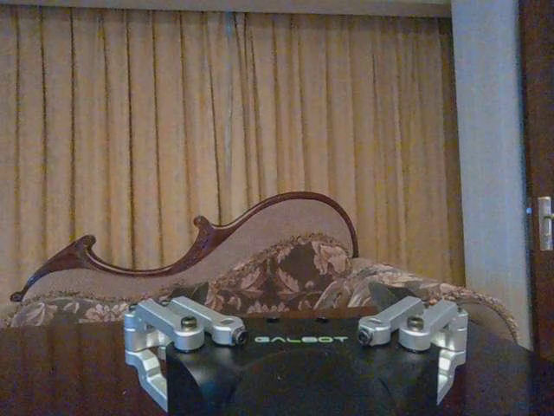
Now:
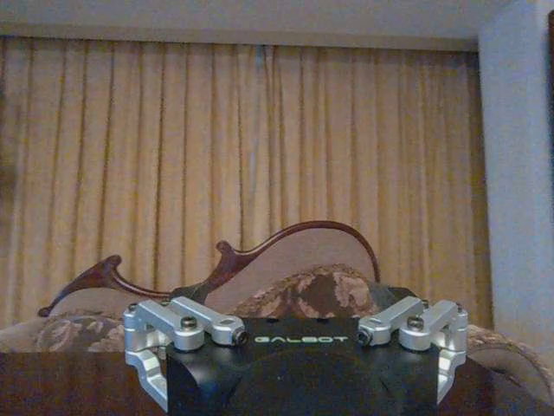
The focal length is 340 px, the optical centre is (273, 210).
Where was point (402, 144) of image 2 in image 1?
[377, 113]
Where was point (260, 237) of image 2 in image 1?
[238, 211]
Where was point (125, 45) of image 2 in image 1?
[84, 13]
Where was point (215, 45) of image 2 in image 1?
[183, 12]
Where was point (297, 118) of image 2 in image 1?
[271, 88]
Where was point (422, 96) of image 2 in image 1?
[397, 64]
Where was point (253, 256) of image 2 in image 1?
[231, 229]
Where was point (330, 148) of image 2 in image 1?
[305, 119]
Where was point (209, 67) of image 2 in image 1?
[177, 36]
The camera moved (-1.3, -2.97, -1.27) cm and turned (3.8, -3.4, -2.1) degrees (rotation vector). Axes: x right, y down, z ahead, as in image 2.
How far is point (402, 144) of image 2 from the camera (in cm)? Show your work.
Match in image 1: (377, 113)
Lens distortion: small
Without the rotation = (377, 113) rotated by (-3.8, 3.4, 2.1) degrees = (401, 139)
Parallax in y = 139 - 144 = -5 px, too small to triangulate
Estimated depth: about 236.1 cm
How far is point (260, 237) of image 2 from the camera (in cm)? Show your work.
Match in image 1: (238, 211)
Lens distortion: small
Without the rotation = (238, 211) rotated by (-3.8, 3.4, 2.1) degrees = (258, 233)
Parallax in y = 233 - 237 = -4 px, too small to triangulate
Estimated depth: about 222.8 cm
